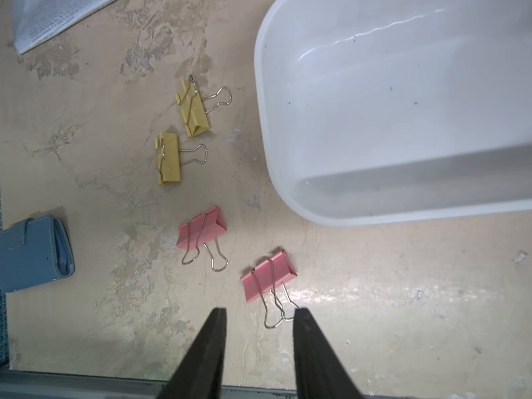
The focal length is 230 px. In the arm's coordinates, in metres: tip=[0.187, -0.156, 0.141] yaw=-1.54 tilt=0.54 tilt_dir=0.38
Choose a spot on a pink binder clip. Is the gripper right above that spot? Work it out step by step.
Pink binder clip: pixel (268, 276)
Where the gripper would land: (289, 249)
Error right in the image ≈ -0.019 m
Error up in the image ≈ -0.022 m
Image right, in the arm's axes = (cos(yaw), sin(yaw)) = (cos(-1.54), sin(-1.54)) = (0.031, -1.000)
Image up, in the arm's axes = (-sin(yaw), cos(yaw)) = (1.000, 0.031)
Move = error right · image right + error up · image up = -0.019 · (0.031, -1.000) + (-0.022) · (1.000, 0.031) = (-0.023, 0.018) m
Target = tip + move = (0.187, -0.156) + (-0.023, 0.018) = (0.164, -0.138) m
Distance to move = √((-0.023)² + 0.018²) = 0.029 m
Lined up (within 0.02 m)? 0.029 ≥ 0.02, so no
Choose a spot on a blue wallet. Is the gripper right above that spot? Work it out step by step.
Blue wallet: pixel (33, 253)
Where the gripper would land: (289, 249)
Error right in the image ≈ -0.311 m
Error up in the image ≈ -0.014 m
Image right, in the arm's axes = (cos(yaw), sin(yaw)) = (cos(-1.54), sin(-1.54)) = (0.031, -1.000)
Image up, in the arm's axes = (-sin(yaw), cos(yaw)) = (1.000, 0.031)
Move = error right · image right + error up · image up = -0.311 · (0.031, -1.000) + (-0.014) · (1.000, 0.031) = (-0.024, 0.311) m
Target = tip + move = (0.187, -0.156) + (-0.024, 0.311) = (0.163, 0.155) m
Distance to move = √((-0.024)² + 0.311²) = 0.312 m
Lined up (within 0.02 m)? 0.312 ≥ 0.02, so no
